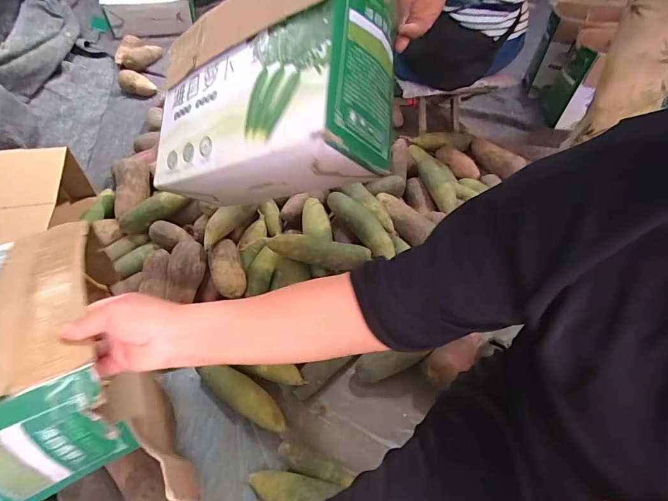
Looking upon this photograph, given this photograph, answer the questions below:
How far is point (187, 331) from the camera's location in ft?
1.13

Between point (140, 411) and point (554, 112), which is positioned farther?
point (554, 112)

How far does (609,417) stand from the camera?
235mm

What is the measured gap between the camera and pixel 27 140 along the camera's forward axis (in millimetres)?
1143

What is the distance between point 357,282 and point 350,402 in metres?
0.45

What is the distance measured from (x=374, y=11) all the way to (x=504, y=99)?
1.16 meters

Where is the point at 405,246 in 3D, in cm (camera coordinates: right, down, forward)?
(15.4, -0.7, 86.2)

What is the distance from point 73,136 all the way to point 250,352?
1.29 metres

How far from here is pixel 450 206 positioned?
3.084ft

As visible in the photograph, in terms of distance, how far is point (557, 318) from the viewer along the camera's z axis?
234 mm

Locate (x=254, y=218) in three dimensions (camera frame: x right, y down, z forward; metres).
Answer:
(-0.193, -0.075, 0.927)

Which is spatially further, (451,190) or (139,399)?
(451,190)

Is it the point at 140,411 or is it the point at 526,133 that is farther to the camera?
the point at 526,133

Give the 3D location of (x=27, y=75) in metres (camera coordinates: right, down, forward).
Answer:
(-1.070, -0.611, 1.316)

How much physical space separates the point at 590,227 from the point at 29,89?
1.78m

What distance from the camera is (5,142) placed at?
107.9 cm

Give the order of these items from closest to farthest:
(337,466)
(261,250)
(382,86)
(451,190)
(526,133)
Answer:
(382,86), (337,466), (261,250), (451,190), (526,133)

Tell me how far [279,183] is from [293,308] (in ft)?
0.78

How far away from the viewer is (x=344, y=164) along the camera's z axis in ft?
1.58

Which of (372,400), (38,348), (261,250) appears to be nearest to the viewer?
(38,348)

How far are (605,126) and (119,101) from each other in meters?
1.47

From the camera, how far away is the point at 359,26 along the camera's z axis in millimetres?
461

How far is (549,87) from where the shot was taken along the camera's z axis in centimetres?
140.5
